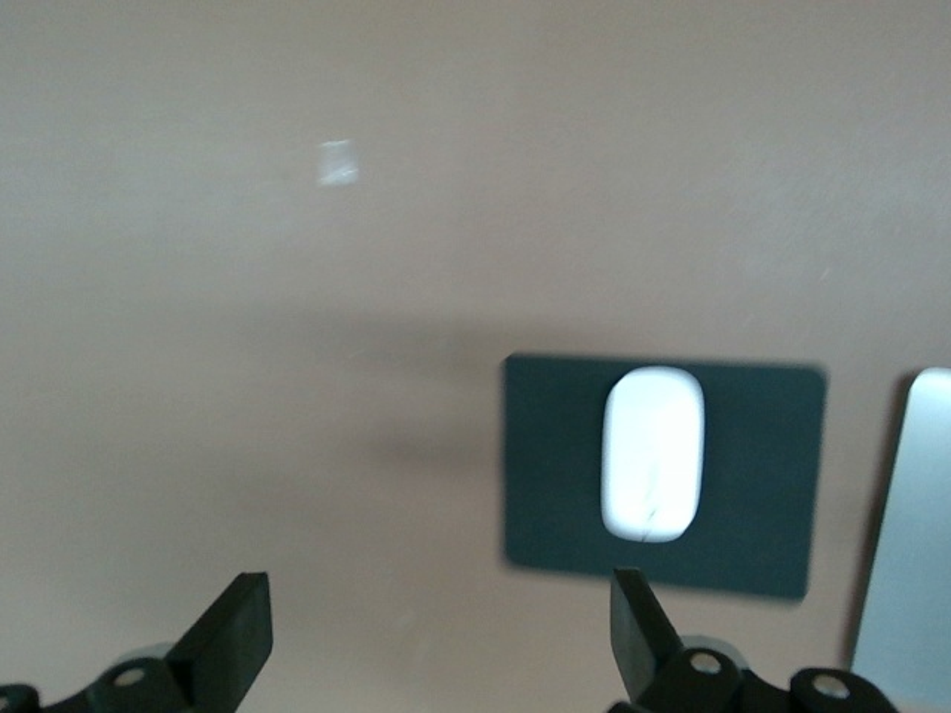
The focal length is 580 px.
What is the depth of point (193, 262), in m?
0.447
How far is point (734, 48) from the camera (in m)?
0.333
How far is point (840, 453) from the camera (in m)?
0.359
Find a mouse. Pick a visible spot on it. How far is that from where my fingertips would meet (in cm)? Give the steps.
Where the fingertips would meet: at (444, 580), depth ≈ 16.4 cm
Mouse: at (651, 446), depth ≈ 38.2 cm
Forward = object depth - fingertip depth = 38.2 - 16.4 = 21.8 cm
Right of the fingertips ≈ 12.4 cm
Down from the fingertips ≈ -0.7 cm
Total distance = √(forward² + right² + down²) = √(21.8² + 12.4² + (-0.7)²) = 25.1 cm
